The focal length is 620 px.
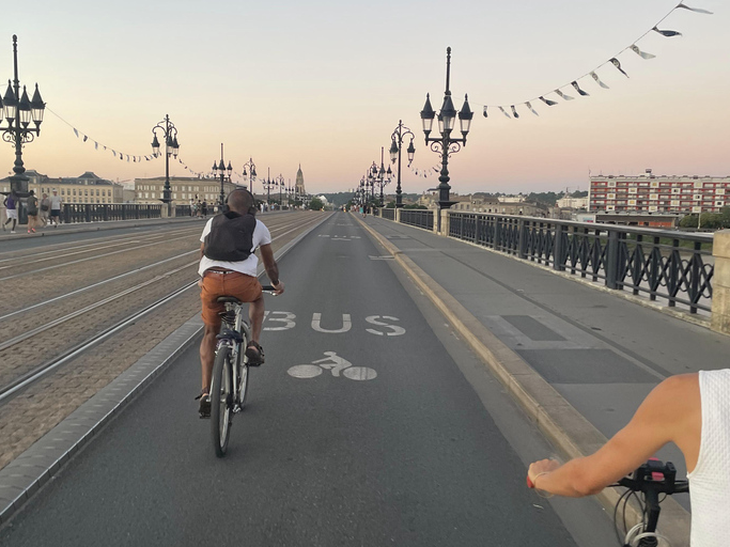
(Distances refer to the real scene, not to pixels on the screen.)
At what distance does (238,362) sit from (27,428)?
1.49 metres

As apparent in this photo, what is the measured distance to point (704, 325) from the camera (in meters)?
7.78

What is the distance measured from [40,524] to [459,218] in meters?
24.1

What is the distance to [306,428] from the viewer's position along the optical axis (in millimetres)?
4490

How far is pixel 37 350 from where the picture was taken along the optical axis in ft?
21.5

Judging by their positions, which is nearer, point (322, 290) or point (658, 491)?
point (658, 491)

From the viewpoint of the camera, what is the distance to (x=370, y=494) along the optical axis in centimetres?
349

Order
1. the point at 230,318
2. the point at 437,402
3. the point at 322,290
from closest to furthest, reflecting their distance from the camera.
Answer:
the point at 230,318 < the point at 437,402 < the point at 322,290

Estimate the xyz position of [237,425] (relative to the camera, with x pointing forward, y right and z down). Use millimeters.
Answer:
(4591, -933, 1118)

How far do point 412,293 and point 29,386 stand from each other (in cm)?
725

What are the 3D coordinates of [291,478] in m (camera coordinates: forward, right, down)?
(3.68, -0.43, 1.21)

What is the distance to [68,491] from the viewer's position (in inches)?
135

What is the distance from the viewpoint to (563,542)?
303cm

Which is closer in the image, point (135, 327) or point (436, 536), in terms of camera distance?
point (436, 536)

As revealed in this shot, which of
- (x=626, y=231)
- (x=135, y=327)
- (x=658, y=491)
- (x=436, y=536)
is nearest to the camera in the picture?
(x=658, y=491)

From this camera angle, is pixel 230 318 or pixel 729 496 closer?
pixel 729 496

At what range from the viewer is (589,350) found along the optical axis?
6548 mm

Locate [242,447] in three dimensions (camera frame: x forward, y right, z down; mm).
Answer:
(4163, -818, 1157)

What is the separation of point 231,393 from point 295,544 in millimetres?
1384

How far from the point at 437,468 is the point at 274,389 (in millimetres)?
2034

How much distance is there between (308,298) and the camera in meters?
10.7

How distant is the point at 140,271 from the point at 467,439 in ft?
37.4

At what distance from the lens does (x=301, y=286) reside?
1217cm
